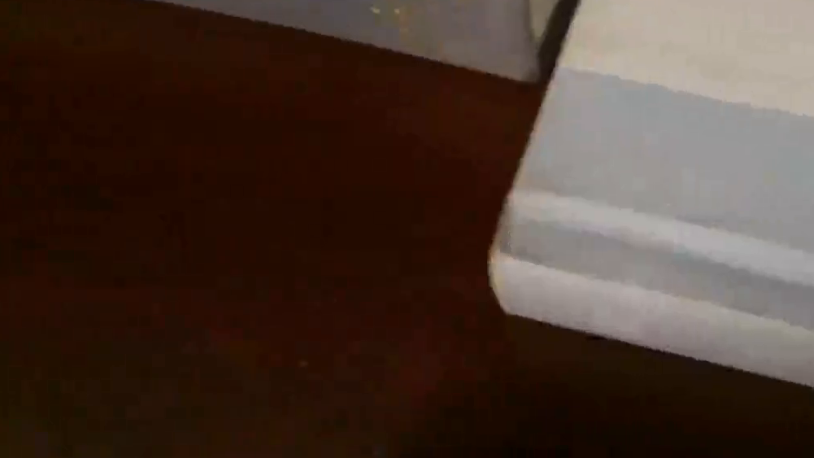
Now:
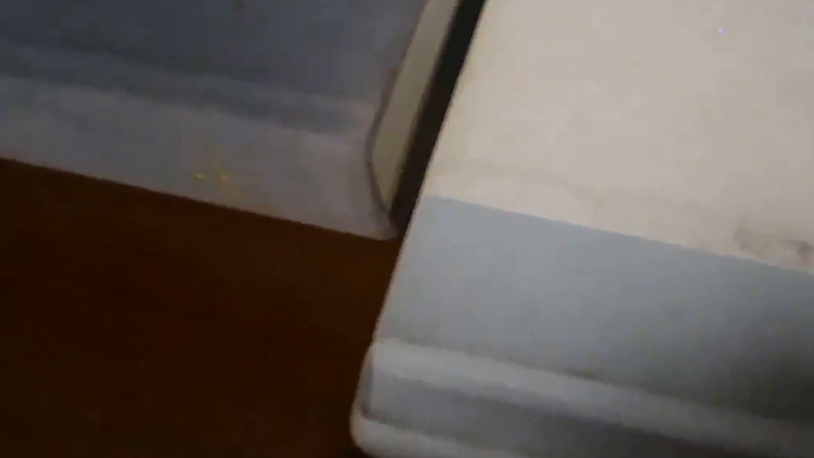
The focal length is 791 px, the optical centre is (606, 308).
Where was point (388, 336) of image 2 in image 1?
[526, 185]
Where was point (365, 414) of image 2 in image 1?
[503, 252]
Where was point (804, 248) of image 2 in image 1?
out of view
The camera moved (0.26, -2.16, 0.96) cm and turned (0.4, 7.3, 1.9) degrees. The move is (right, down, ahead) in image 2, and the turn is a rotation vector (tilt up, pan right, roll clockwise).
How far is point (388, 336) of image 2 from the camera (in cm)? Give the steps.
Match in image 1: (526, 185)
Lens distortion: small
Without the rotation = (526, 185) rotated by (-0.4, -7.3, -1.9) degrees = (418, 193)
Disparity in y = 193 - 336 = -143 px
Pixels from centre = 193 - 308 = -115 px
Depth = (focal length × move down - pixels from centre × move ahead) / disparity = (791 × (-2.16) - (-115) × 0.96) / (-143) = (-1708.56 - (-110.4)) / (-143) = -1598.16 / (-143) = 11.2 cm
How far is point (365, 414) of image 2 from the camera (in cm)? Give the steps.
Match in image 1: (503, 252)
Lens distortion: small
Without the rotation = (503, 252) rotated by (-0.4, -7.3, -1.9) degrees = (397, 261)
Disparity in y = 261 - 414 = -153 px
Pixels from centre = 261 - 308 = -47 px
Depth = (focal length × move down - pixels from centre × move ahead) / disparity = (791 × (-2.16) - (-47) × 0.96) / (-153) = (-1708.56 - (-45.12)) / (-153) = -1663.44 / (-153) = 10.9 cm
